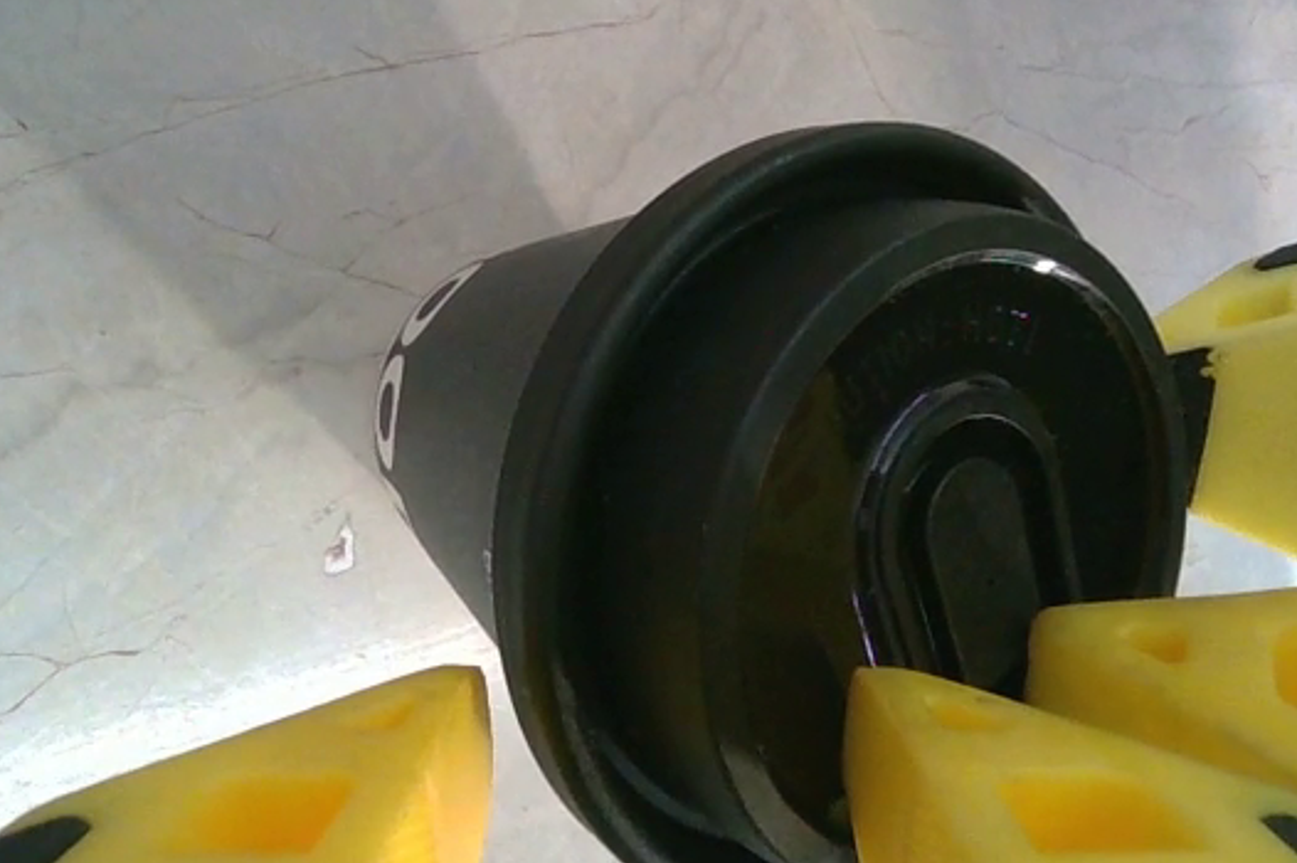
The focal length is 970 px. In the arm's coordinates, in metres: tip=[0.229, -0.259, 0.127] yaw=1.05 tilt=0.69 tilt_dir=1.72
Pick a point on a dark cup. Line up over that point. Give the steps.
Dark cup: pixel (782, 430)
Where the gripper would land: (669, 719)
Offset right in the picture ≈ 0.005 m
Offset up in the picture ≈ 0.028 m
Picture right, in the arm's axes = (cos(yaw), sin(yaw)) = (cos(1.05), sin(1.05)) = (0.498, 0.867)
Picture up, in the arm's axes = (-sin(yaw), cos(yaw)) = (-0.867, 0.498)
Move = offset right × picture right + offset up × picture up = 0.005 × (0.498, 0.867) + 0.028 × (-0.867, 0.498) = (-0.022, 0.018) m
New position = tip + move = (0.229, -0.259) + (-0.022, 0.018) = (0.207, -0.241) m
Length of the move = √((-0.022)² + 0.018²) = 0.028 m
Lined up already (within 0.02 m)? 0.028 ≥ 0.02, so no
